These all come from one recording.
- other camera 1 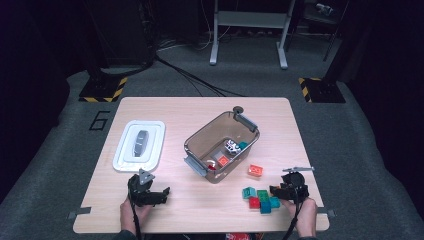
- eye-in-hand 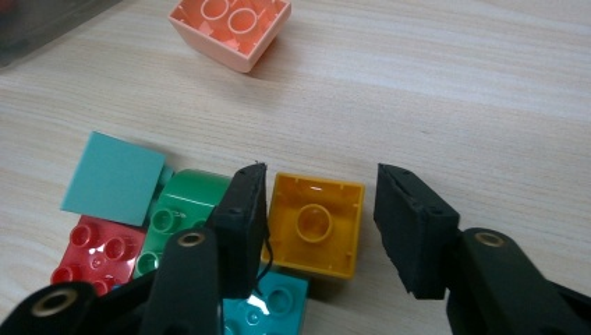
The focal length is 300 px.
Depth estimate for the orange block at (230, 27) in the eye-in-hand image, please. approx. 13.2 cm
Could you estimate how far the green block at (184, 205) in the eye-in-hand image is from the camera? approx. 11.7 cm
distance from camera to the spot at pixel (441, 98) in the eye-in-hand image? approx. 13.3 cm
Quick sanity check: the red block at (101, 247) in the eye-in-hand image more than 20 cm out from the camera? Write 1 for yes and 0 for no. 0
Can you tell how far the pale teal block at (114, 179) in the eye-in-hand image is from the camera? approx. 12.0 cm
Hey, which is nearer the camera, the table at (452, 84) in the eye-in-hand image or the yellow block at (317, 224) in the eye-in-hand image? the yellow block
